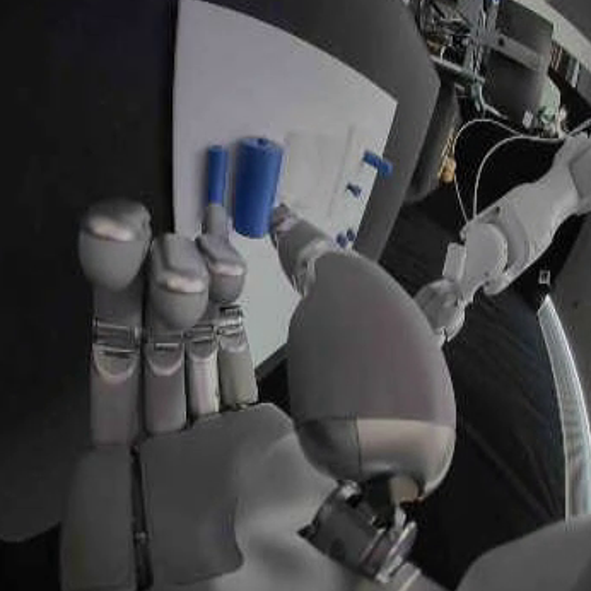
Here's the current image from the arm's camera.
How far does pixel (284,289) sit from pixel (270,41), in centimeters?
24.5 cm
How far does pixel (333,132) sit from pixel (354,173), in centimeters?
8.8 cm
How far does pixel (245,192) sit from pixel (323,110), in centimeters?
12.1 cm
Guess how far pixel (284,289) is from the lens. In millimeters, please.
327 mm
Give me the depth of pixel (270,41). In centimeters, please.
12.8 cm
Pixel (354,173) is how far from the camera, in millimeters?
311 mm
